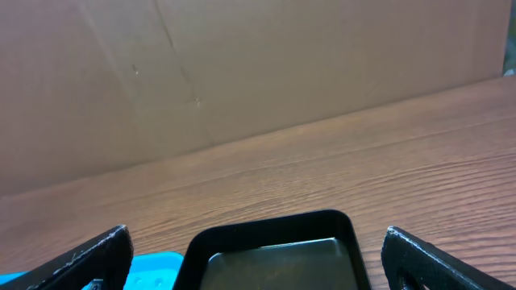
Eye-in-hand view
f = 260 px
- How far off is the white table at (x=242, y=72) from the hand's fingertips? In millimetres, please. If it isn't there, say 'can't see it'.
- can't see it
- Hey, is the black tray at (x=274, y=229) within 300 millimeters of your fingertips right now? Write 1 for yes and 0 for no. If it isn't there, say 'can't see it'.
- 1
